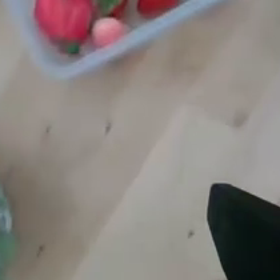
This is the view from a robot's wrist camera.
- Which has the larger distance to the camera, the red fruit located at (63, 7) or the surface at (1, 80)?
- The surface at (1, 80)
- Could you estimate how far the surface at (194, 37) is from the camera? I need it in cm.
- Approx. 35.0 cm
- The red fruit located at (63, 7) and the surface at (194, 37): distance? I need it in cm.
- Approx. 10.5 cm
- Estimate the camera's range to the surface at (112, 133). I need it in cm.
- Approx. 34.7 cm
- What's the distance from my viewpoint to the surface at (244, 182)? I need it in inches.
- Approx. 12.9 in
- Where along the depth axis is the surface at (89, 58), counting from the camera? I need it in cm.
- Approx. 30.4 cm
